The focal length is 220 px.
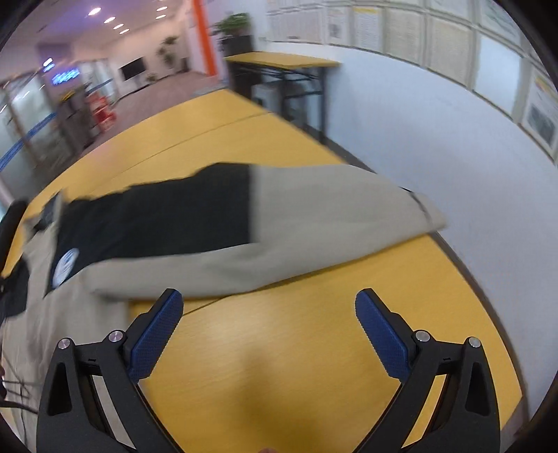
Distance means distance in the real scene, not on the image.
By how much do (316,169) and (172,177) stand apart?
0.268 m

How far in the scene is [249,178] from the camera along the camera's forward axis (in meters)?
0.318

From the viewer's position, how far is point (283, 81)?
1.163 metres

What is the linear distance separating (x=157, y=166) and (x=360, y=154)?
1.390m

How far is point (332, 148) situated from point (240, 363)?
1.702 metres

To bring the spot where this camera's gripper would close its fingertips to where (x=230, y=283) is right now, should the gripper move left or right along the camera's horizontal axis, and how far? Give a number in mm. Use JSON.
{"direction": "left", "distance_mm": 43}

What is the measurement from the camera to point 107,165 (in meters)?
0.490

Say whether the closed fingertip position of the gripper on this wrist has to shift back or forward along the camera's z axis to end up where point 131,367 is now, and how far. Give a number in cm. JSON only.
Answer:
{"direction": "back", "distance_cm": 7.5}

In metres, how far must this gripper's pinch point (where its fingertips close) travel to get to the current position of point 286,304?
0.099

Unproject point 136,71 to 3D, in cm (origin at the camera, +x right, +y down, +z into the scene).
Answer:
(-405.5, -486.6, 428.3)

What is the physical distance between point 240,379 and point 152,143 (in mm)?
593

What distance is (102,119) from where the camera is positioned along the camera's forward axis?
3067 millimetres

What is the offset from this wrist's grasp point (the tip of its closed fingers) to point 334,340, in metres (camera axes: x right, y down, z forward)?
(0.065, 0.074, 0.057)

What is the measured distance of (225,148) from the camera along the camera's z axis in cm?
41.5

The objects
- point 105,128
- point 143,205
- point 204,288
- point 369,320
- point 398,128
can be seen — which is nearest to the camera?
point 369,320

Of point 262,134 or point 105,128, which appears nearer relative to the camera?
point 262,134

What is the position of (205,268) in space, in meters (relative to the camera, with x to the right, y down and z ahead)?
(-0.075, 0.047, 0.245)

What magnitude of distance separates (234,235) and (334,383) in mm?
208

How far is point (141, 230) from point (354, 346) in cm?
32.8

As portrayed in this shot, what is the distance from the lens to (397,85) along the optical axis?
778mm

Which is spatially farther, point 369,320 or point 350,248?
point 350,248

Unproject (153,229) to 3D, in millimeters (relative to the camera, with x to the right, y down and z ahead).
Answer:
(-174, -1, 293)

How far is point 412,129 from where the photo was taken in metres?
0.866

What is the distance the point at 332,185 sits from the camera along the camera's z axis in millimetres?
307

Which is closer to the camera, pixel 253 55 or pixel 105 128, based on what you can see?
pixel 253 55

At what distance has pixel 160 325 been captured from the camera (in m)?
0.081

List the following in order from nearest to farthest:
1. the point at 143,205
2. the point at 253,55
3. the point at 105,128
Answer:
the point at 143,205, the point at 253,55, the point at 105,128
